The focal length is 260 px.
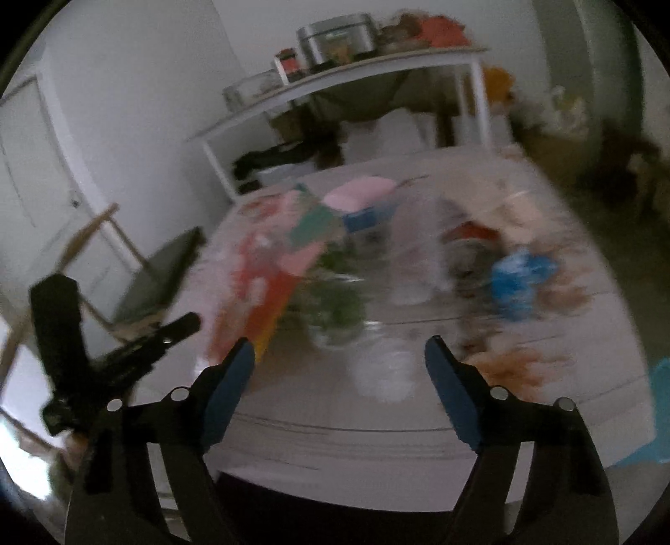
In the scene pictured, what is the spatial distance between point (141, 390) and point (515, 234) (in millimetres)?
474

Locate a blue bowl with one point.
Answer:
(662, 390)

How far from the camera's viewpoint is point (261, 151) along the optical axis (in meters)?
1.134

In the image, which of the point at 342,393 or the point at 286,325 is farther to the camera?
the point at 286,325

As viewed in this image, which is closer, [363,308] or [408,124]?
[363,308]

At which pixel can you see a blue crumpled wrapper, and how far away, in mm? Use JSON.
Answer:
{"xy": [519, 281], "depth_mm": 175}

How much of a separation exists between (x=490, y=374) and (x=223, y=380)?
182mm

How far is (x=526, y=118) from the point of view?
3.151 feet

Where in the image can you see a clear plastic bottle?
[381, 369]

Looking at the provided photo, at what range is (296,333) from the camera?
25.7 cm

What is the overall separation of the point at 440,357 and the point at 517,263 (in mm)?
139

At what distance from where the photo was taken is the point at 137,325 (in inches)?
22.44

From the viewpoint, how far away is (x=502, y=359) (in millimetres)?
168

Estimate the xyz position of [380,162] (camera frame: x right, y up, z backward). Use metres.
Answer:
(0.091, 0.245, -0.514)

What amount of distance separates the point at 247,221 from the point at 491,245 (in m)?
0.466

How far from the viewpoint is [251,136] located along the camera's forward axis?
157.3 centimetres

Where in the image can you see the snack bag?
[268,277]

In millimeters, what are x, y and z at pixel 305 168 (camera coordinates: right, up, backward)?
(-144, 471, -1053)

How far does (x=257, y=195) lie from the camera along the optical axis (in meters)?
0.632

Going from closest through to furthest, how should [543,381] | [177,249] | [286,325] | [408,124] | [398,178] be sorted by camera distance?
[543,381] < [286,325] < [398,178] < [177,249] < [408,124]

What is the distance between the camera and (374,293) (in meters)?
0.258
